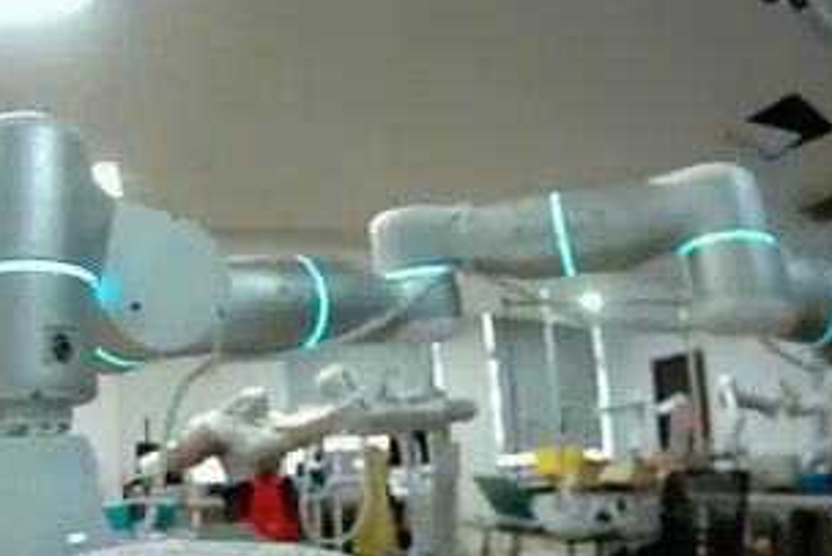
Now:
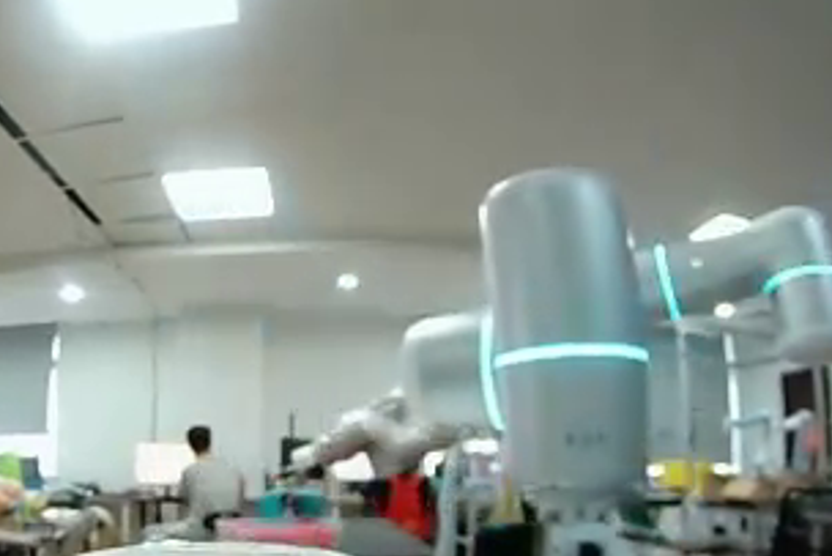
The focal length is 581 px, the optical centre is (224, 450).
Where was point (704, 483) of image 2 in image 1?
[578, 469]
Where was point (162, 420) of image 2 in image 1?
hidden
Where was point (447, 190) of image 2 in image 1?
[305, 184]
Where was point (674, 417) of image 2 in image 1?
[543, 406]
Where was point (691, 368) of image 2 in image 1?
[559, 357]
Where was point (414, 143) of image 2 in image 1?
[272, 135]
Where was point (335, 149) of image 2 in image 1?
[189, 142]
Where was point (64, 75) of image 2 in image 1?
out of view
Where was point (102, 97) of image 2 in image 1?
out of view
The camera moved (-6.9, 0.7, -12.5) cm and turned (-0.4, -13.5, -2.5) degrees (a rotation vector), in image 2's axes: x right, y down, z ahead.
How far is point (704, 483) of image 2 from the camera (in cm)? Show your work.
In image 1: (578, 469)
Lens distortion: too large to triangulate
Depth by eye ≈ 340.4 cm
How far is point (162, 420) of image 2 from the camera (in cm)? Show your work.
In image 1: hidden, so can't triangulate
Depth by eye ≈ 518.8 cm
